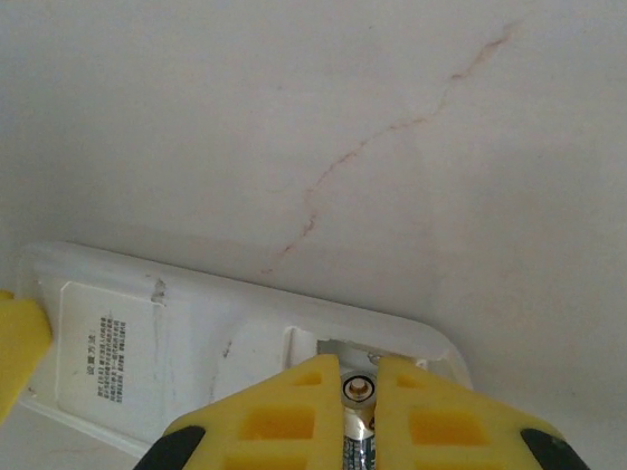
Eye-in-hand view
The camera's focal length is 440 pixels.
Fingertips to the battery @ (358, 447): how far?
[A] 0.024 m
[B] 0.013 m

B

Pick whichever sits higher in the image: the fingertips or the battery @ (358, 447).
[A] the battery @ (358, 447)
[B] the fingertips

B

